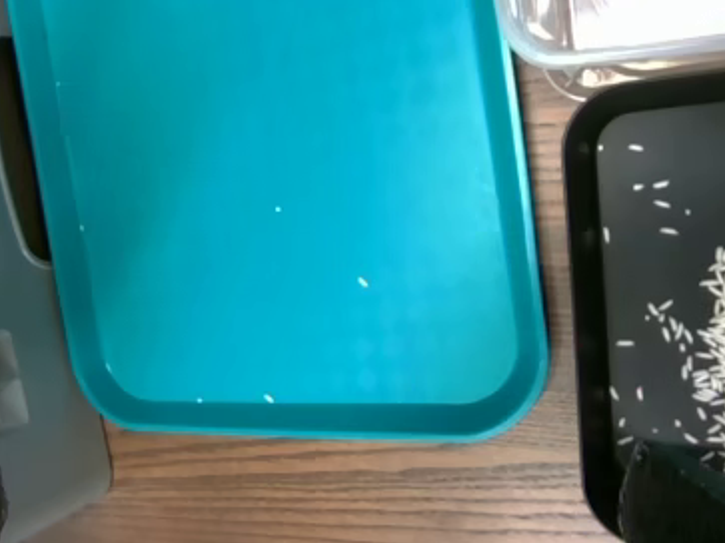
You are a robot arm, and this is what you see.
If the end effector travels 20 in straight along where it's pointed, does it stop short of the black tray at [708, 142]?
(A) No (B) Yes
A
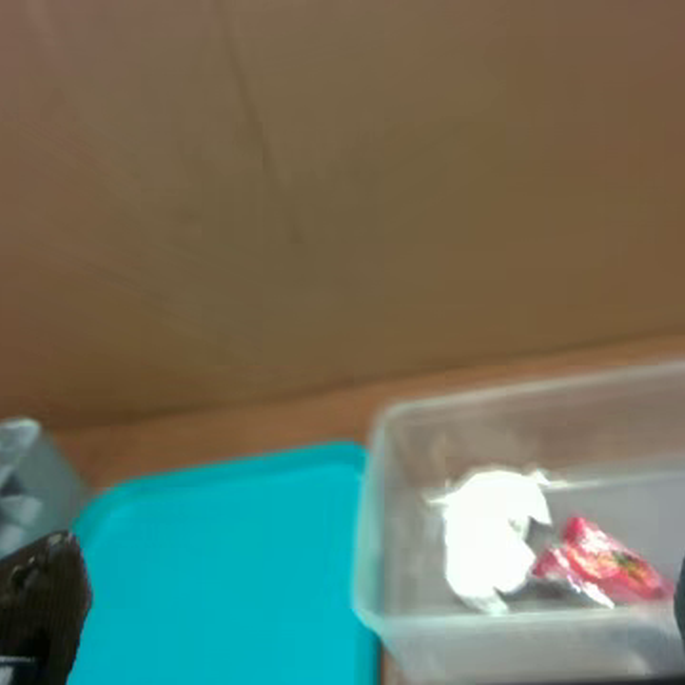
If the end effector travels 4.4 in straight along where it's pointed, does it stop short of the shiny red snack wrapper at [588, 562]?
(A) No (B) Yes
B
